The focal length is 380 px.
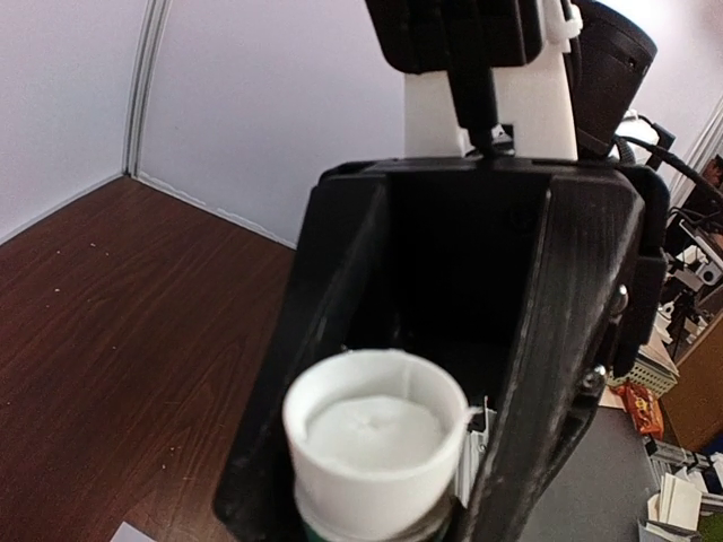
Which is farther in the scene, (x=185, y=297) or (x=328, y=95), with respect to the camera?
(x=328, y=95)

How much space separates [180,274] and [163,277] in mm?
27

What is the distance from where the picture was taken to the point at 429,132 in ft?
0.32

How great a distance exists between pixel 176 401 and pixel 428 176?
1.291 feet

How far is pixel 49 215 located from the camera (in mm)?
486

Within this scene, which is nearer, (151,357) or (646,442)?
(151,357)

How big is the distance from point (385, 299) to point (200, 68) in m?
0.71

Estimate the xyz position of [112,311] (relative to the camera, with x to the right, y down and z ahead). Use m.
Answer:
(-0.335, 0.037, 0.416)

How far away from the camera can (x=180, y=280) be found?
50.8 cm

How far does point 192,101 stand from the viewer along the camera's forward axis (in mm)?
617

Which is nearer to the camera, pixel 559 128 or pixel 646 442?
pixel 559 128

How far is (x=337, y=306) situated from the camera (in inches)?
2.62

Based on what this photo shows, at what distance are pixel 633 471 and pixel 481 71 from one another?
746mm

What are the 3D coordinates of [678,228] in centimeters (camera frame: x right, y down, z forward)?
(55.7, -9.8, 53.3)

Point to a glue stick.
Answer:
(379,446)

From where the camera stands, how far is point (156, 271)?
50.1 cm

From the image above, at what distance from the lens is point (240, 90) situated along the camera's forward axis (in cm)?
59.6

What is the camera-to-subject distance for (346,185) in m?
0.09
